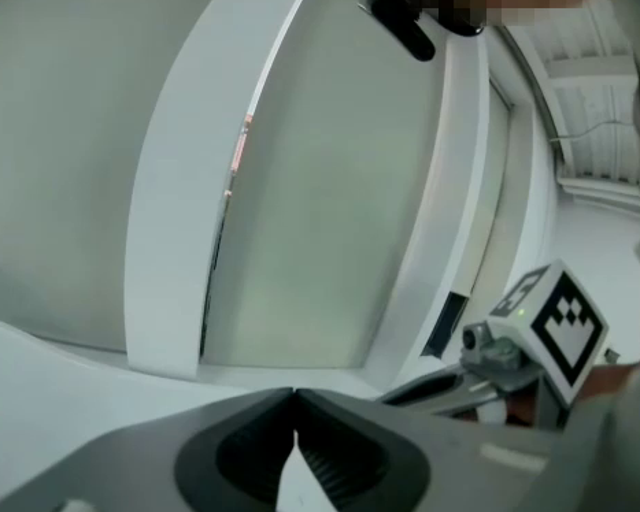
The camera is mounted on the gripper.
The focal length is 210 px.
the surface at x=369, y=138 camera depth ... 78 centimetres
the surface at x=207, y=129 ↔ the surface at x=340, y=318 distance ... 82 centimetres
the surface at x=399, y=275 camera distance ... 99 centimetres
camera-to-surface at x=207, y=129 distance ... 40 centimetres
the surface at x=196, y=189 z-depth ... 41 centimetres
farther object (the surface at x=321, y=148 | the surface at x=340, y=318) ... the surface at x=340, y=318
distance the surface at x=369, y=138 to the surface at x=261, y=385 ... 105 centimetres
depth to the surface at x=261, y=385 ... 68 centimetres
